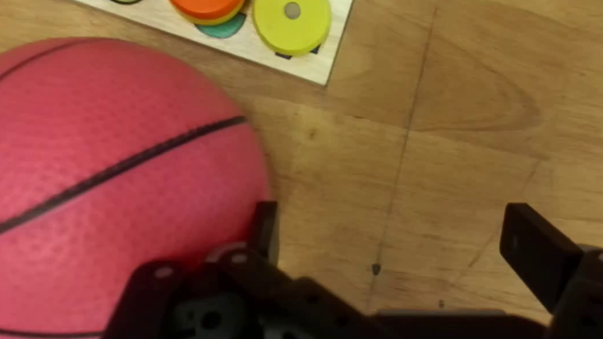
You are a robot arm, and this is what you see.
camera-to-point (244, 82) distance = 21.3 cm
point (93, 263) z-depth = 11.7 cm
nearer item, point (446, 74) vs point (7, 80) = Point (7, 80)
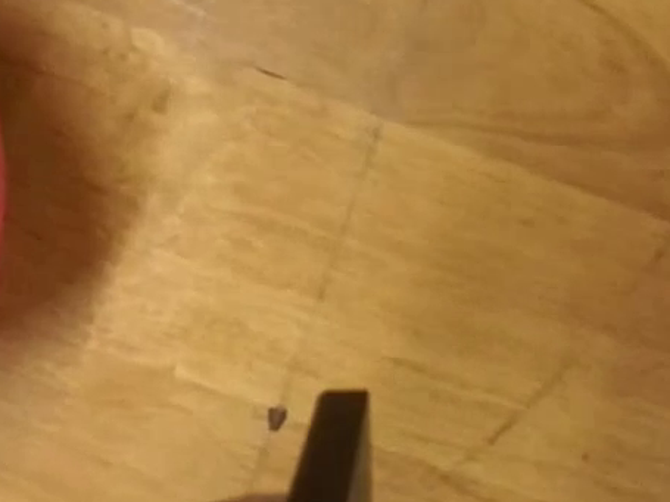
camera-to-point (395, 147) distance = 25.4 cm
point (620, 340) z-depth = 25.6 cm
